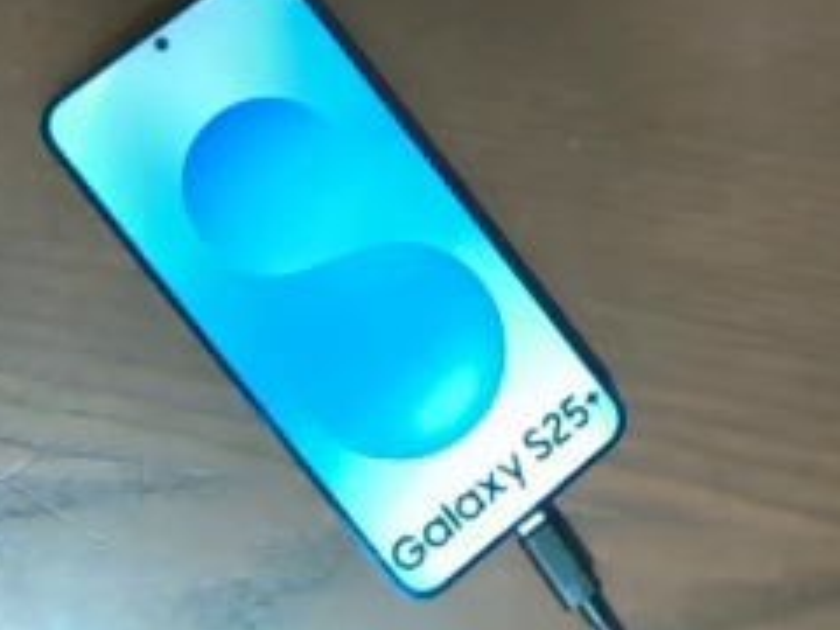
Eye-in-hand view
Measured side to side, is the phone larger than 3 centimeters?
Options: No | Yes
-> Yes
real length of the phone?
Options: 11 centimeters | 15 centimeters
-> 15 centimeters
